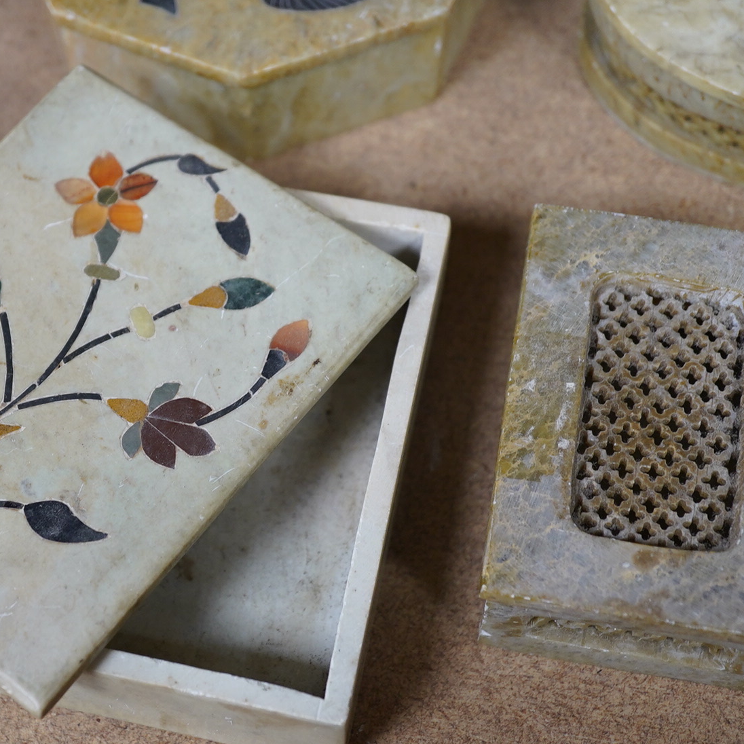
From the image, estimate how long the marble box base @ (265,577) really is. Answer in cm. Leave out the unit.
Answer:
13.3
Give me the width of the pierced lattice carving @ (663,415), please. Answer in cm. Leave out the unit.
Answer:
3.3
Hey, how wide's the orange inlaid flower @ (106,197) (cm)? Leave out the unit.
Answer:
2.1
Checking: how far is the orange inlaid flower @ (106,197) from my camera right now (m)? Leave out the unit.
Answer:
0.380
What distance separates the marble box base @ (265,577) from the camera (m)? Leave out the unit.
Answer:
0.384
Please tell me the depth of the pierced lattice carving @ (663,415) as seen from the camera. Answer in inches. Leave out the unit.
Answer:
13.8
